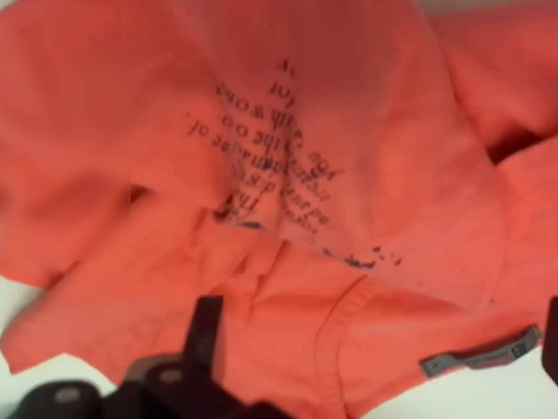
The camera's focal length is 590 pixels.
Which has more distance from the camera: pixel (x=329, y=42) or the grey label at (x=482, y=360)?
The grey label at (x=482, y=360)

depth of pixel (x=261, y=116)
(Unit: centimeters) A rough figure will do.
23 cm

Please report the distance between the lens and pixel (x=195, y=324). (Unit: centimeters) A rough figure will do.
14 cm

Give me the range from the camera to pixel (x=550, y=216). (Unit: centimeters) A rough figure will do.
24 cm

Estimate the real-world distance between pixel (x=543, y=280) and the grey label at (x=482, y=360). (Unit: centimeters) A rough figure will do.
8 cm

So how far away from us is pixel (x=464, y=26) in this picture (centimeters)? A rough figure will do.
23 cm

